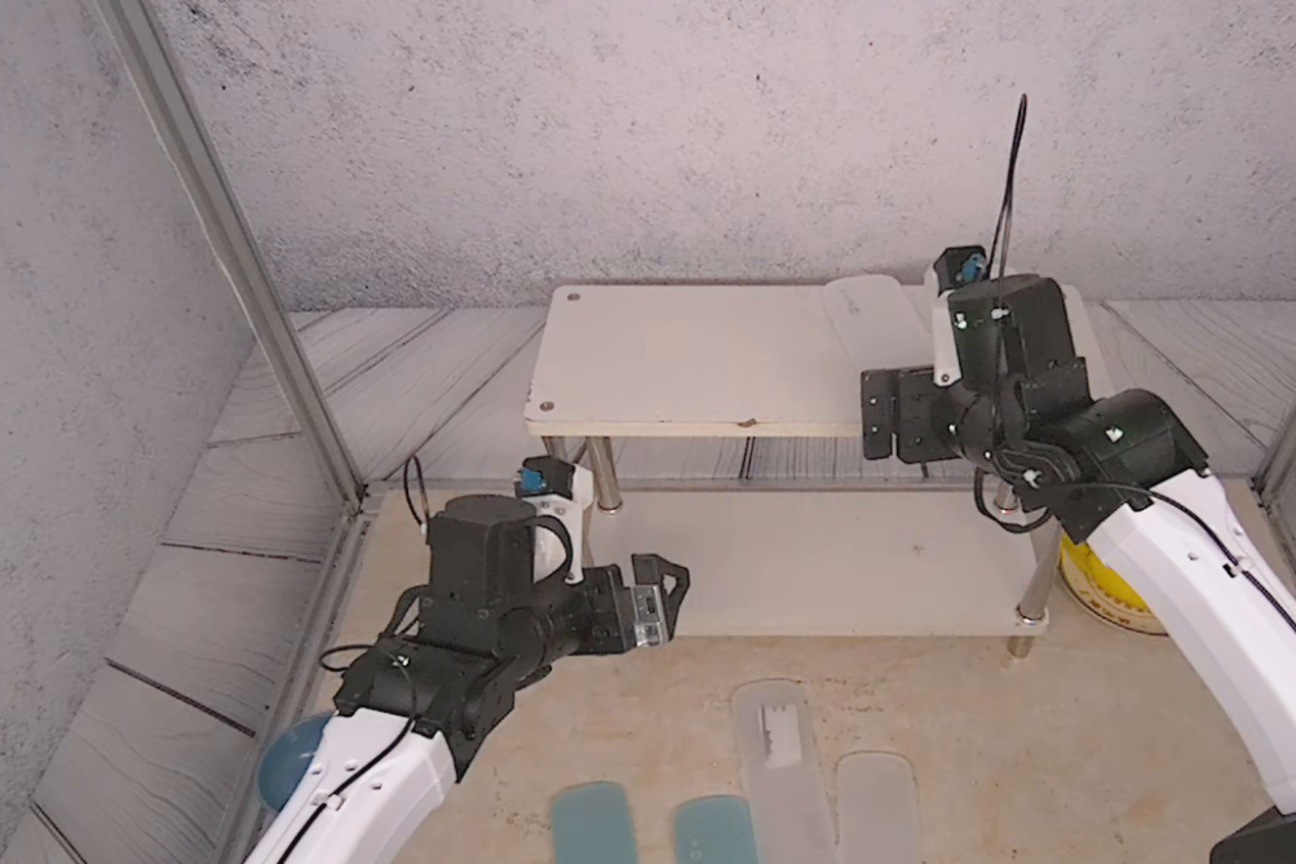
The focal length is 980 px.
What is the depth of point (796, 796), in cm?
95.5
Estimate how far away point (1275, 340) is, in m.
1.12
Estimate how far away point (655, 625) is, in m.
0.70
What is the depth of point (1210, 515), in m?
0.52
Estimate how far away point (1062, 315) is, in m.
0.56
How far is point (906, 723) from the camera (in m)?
1.01
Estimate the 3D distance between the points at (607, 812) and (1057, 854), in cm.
43.2
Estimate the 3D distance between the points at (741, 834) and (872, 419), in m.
0.44
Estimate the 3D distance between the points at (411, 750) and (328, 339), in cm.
75.3
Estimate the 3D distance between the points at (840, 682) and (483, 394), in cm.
54.2
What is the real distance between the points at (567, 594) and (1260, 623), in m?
0.44
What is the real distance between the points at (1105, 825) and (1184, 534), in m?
0.51
